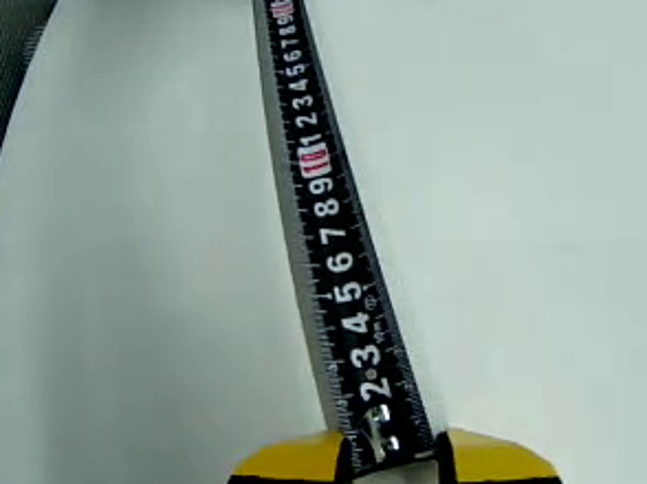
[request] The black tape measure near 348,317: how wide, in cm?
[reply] Approximately 2.6 cm.
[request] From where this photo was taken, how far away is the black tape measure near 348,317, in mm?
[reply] Approximately 136 mm.
